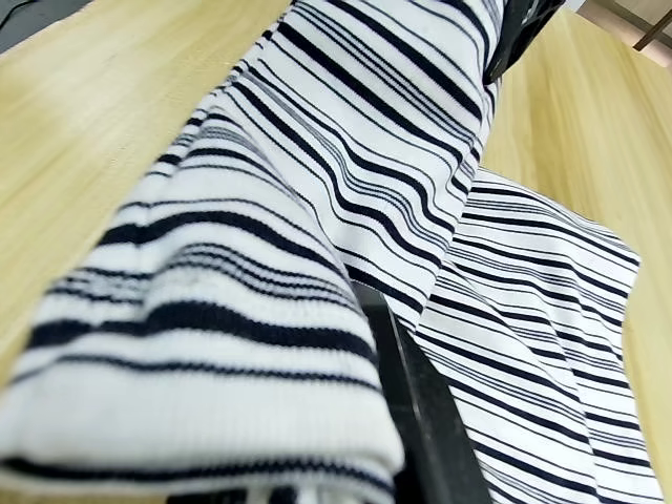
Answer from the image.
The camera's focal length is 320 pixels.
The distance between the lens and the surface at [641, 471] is 15.1 cm.
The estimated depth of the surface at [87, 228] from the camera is 12.4 cm.
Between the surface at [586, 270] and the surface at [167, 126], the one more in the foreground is the surface at [167, 126].
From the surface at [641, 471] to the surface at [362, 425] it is 18.8 cm.
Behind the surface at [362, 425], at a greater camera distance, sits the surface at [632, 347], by 13.8 cm.
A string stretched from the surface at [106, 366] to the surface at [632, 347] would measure 26.4 cm.
